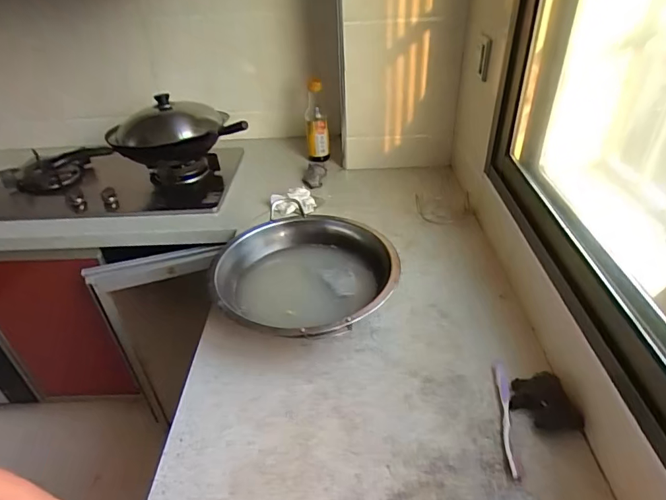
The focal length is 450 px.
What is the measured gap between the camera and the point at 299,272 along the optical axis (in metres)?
0.89

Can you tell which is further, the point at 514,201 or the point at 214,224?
the point at 214,224

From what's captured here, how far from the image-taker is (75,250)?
115.1cm

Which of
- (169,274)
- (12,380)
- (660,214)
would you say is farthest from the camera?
(12,380)

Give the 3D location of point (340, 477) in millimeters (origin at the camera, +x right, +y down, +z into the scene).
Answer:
(10, 300, 589)

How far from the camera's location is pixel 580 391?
25.83 inches

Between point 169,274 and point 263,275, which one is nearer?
point 263,275

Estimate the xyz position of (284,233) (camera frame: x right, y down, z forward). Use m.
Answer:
(-0.102, -0.035, 0.951)

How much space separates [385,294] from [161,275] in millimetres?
621

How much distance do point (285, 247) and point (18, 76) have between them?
3.134 feet

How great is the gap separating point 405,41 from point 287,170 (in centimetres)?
49.1

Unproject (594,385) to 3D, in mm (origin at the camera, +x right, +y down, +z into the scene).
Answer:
(386, 200, 659)

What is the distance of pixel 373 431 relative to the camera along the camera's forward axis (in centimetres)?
63.8

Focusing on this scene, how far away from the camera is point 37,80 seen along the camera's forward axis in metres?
1.25

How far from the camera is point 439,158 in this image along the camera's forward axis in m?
1.36

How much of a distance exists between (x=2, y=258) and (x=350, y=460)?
42.02 inches

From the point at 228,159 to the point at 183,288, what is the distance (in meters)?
0.50

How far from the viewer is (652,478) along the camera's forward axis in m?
0.55

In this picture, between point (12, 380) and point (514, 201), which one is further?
point (12, 380)

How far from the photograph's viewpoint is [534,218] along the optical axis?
2.879ft

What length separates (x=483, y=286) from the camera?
889 millimetres

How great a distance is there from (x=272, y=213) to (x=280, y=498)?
26.08 inches

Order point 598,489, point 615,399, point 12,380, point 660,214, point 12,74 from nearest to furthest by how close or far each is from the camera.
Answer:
1. point 598,489
2. point 615,399
3. point 660,214
4. point 12,74
5. point 12,380
